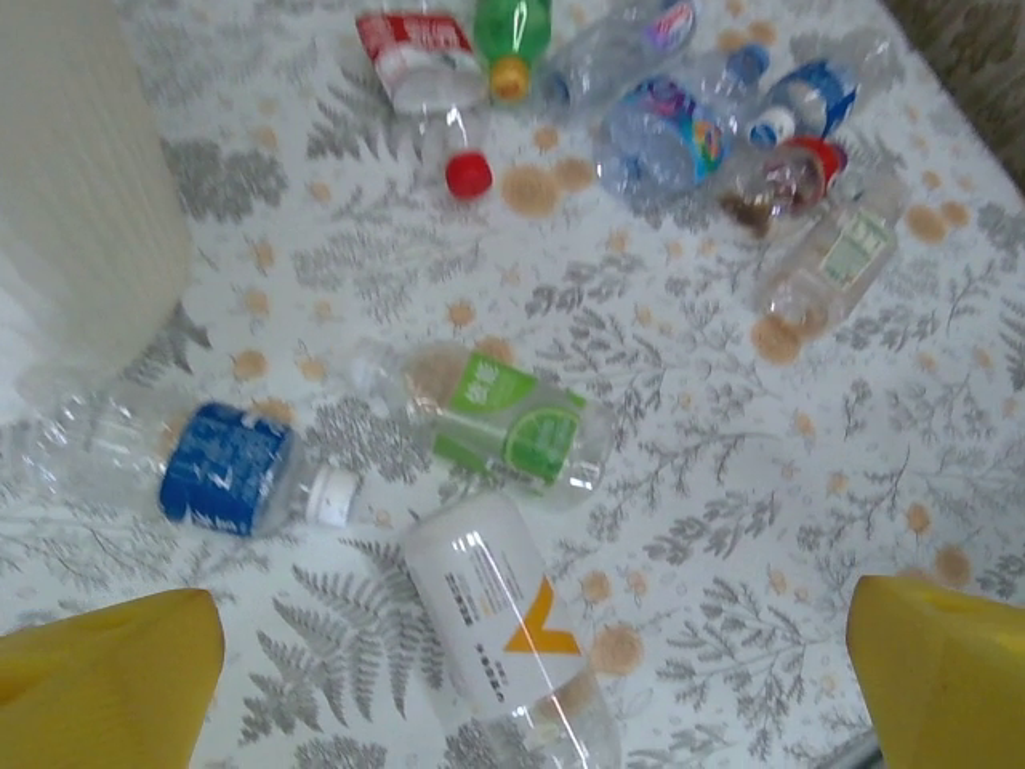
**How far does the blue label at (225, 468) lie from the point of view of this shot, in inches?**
Somewhere near 12.0 in.

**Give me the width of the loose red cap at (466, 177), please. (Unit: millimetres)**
Maybe 32 mm.

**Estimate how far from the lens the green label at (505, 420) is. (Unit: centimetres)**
About 34.8 cm.

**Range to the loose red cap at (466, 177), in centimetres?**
Depth: 42.5 cm.

